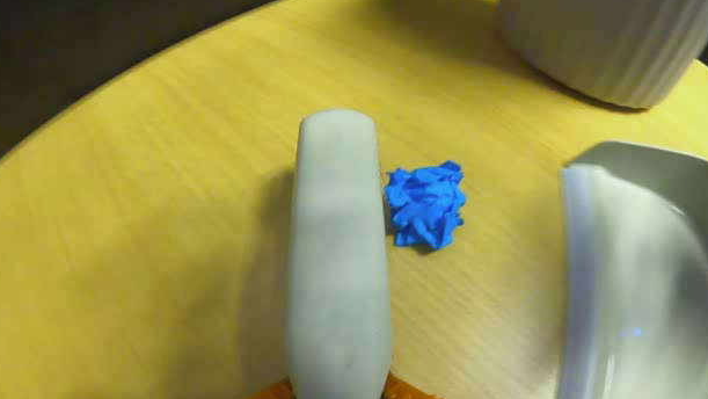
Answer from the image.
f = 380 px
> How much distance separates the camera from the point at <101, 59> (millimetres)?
Approximately 245 mm.
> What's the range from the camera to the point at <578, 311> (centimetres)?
Approximately 15.6 cm.
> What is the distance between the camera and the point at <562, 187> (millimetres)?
Approximately 202 mm.
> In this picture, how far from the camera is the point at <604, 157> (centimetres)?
Approximately 19.6 cm.
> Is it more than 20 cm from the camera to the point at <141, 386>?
Nope.
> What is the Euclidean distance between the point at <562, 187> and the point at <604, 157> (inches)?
Approximately 1.5 in.
